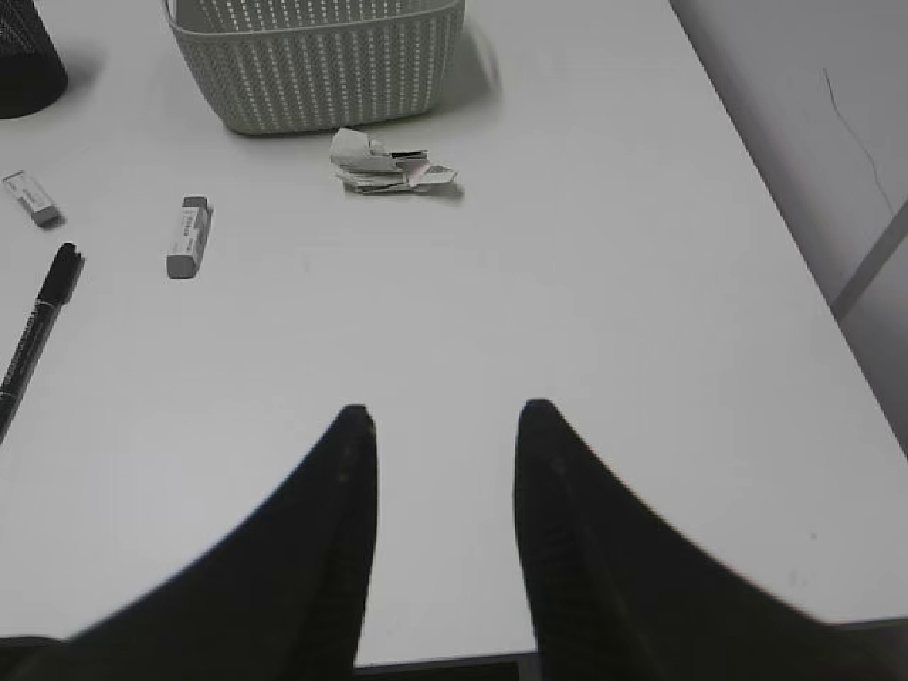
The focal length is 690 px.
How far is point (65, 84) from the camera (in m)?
0.562
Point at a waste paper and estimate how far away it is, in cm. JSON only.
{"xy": [386, 162], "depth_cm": 48.0}
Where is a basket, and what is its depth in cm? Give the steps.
Location: (314, 64)
Endpoints: (189, 68), (447, 68)
Size in pixels = 447 - 189 = 258 px
Real size: about 17.9 cm
Depth = focal length * real size / size in pixels = 690 * 17.9 / 258 = 47.9 cm
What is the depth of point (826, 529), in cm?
35.3
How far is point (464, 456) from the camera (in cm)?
37.2
